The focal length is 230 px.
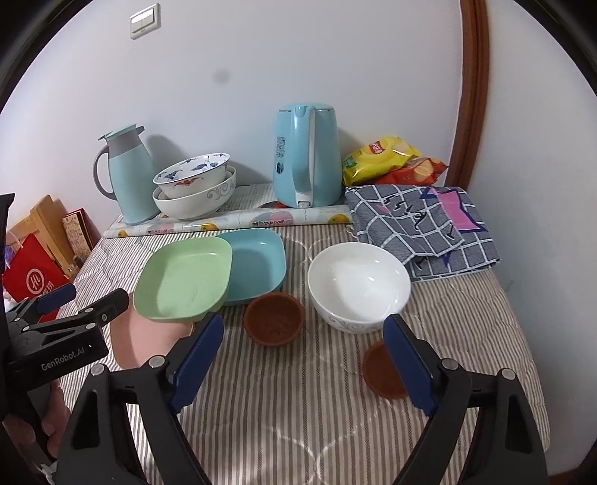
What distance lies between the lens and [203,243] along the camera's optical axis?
0.32m

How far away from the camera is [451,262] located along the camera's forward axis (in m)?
0.34

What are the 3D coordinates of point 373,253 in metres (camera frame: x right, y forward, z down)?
(0.094, 0.299, -0.002)

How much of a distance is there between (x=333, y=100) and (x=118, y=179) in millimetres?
532

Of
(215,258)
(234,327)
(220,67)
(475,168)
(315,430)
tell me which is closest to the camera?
(315,430)

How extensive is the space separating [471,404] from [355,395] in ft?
0.62

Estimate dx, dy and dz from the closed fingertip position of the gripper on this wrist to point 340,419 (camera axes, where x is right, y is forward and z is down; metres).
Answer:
(0.038, 0.066, 0.138)

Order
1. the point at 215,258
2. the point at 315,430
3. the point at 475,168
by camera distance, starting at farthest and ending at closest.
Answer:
the point at 475,168 → the point at 215,258 → the point at 315,430

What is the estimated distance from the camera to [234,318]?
29.1cm

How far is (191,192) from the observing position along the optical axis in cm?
39.7

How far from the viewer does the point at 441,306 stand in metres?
0.29

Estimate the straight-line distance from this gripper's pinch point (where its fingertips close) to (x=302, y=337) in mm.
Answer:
158

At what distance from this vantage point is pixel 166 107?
0.41 meters

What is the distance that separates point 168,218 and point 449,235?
576 mm

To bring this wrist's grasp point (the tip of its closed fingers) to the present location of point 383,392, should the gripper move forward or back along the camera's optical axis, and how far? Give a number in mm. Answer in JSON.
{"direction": "forward", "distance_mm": 65}

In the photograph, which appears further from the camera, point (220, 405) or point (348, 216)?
point (348, 216)

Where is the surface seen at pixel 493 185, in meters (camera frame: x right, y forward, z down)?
(0.475, 0.409, -0.172)

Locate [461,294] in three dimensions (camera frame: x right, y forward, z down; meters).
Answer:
(0.252, 0.301, 0.065)

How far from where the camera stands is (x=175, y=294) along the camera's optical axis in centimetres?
28.1

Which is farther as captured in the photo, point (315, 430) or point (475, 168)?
point (475, 168)

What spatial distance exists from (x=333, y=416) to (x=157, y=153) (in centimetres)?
68.2

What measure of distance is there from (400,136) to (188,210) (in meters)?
0.53

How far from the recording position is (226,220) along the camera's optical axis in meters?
0.42

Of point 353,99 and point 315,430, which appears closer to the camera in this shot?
point 315,430

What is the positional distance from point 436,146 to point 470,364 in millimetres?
549

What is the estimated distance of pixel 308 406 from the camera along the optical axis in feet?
0.68

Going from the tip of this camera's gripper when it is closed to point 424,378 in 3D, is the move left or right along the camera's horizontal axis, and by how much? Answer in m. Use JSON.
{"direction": "right", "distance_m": 0.044}
